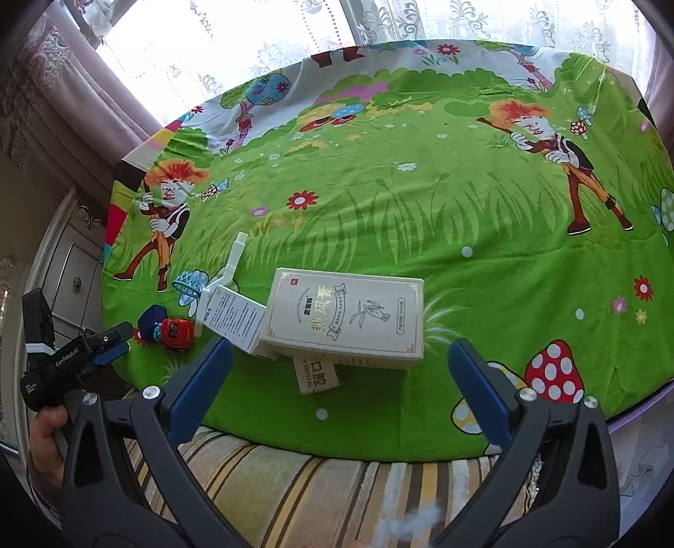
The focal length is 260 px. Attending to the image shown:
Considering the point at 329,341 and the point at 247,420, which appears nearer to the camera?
the point at 329,341

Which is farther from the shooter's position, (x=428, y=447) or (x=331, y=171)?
(x=331, y=171)

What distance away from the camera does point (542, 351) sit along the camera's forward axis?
0.15m

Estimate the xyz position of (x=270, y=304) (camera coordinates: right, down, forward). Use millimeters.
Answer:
(-45, 27, 157)

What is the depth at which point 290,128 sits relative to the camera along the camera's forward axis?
40.6 centimetres

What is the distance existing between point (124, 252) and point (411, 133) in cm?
47.6

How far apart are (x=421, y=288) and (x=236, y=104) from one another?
1.816 ft

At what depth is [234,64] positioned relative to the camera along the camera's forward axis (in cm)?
46.7

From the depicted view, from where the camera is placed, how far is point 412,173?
0.27 metres

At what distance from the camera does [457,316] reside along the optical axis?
183 millimetres

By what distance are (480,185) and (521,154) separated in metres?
0.09

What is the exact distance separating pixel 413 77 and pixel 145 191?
519mm

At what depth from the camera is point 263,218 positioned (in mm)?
303

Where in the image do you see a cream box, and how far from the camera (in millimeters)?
[346,316], 149 millimeters

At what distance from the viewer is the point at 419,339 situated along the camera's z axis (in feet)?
0.45

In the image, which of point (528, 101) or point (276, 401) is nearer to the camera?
point (276, 401)

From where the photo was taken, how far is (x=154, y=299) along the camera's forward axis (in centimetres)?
30.5

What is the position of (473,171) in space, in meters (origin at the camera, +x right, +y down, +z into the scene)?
(0.143, -0.098, 0.243)
